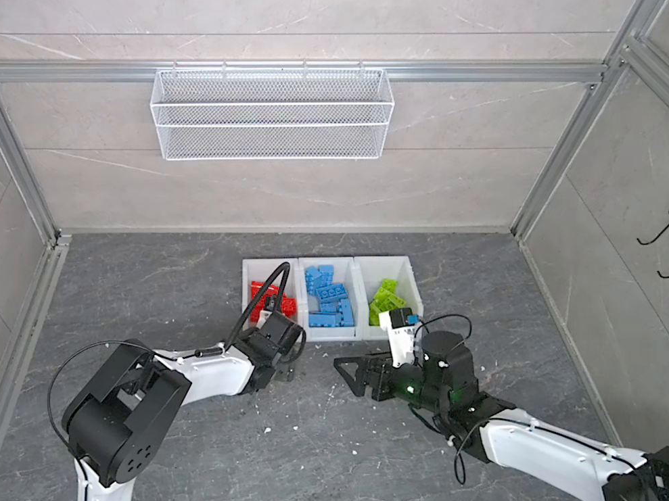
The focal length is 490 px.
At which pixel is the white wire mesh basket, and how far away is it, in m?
(304, 102), 0.939 m
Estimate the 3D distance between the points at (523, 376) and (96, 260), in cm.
96.6
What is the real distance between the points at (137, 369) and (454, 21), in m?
0.806
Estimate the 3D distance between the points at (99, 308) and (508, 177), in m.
0.985
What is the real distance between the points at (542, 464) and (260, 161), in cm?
80.2
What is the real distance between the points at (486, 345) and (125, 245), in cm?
85.4
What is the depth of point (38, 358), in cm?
100.8
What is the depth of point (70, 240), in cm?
123.2
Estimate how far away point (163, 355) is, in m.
0.566
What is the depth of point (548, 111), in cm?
102.2
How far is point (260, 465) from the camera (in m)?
0.868
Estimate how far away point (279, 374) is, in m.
0.896
